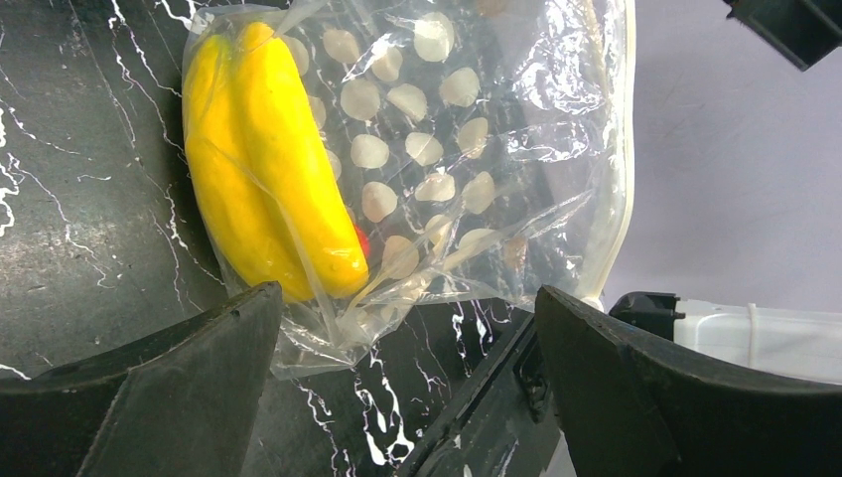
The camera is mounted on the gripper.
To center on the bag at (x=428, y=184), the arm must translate right.
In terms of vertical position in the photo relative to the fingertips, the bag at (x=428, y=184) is further up.
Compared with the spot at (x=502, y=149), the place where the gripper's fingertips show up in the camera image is lower.
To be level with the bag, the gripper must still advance 8.0 cm.
